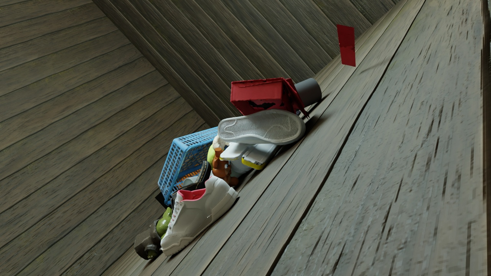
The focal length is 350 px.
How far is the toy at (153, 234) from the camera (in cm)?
109.2
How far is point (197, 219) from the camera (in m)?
0.782
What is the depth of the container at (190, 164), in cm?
129.9
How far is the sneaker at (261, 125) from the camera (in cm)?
90.2
